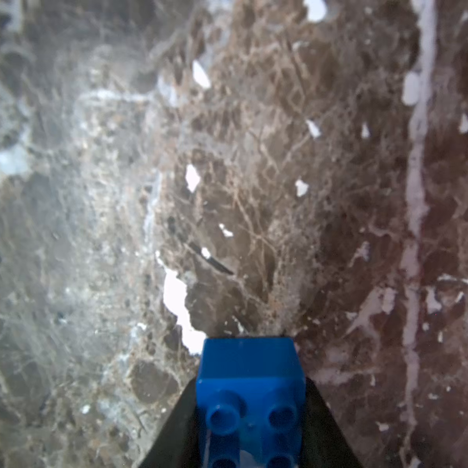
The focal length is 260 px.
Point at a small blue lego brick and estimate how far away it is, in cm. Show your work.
Position in the image: (251, 376)
Edges: (196, 402), (304, 402)
Span in pixels = 304 − 196 = 108 px
True span ≈ 3.2 cm
Depth = focal length × true span ÷ span in pixels = 260 × 3.2 ÷ 108 = 7.7 cm
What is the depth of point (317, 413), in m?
0.074
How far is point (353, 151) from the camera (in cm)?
8.1
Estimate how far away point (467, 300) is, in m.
0.097
